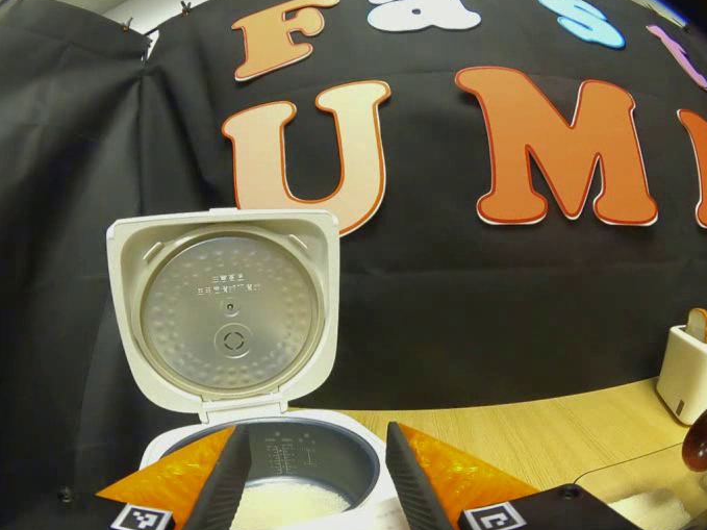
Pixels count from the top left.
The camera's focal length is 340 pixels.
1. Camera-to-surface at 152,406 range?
around 22.6 in
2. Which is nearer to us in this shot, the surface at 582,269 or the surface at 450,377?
the surface at 582,269
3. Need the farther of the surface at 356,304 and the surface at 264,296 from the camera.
the surface at 356,304
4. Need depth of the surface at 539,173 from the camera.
around 17.1 in
